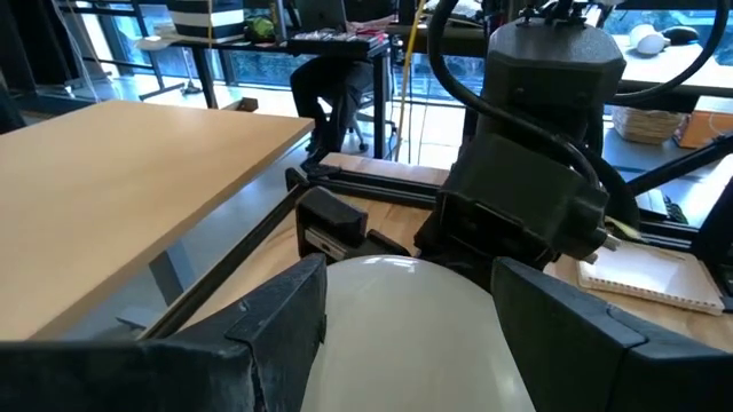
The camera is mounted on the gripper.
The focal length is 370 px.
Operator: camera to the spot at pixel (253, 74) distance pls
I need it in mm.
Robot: Around 3152 mm
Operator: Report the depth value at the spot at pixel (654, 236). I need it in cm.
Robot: Around 59.1 cm
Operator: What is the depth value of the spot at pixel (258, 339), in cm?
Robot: Around 6.2 cm
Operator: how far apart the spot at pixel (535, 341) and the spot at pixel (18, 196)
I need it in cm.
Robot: Around 86.4 cm
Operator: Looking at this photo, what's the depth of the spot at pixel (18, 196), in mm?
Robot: Around 644 mm
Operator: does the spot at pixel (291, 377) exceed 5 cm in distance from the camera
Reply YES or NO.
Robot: YES
